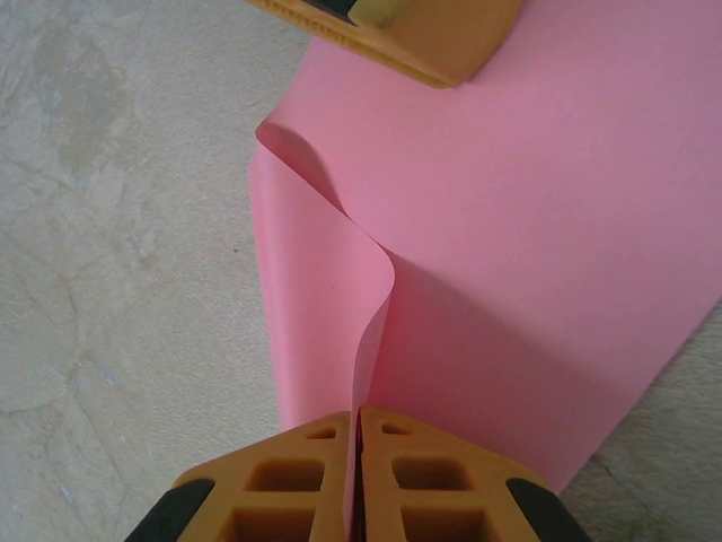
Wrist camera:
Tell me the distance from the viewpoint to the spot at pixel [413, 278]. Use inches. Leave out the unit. 3.6
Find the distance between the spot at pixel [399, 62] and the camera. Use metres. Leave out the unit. 0.074
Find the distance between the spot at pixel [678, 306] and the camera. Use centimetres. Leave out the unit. 6.9
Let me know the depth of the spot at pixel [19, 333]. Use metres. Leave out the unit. 0.173
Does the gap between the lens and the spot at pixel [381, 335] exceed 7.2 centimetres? yes
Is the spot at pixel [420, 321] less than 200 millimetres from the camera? yes
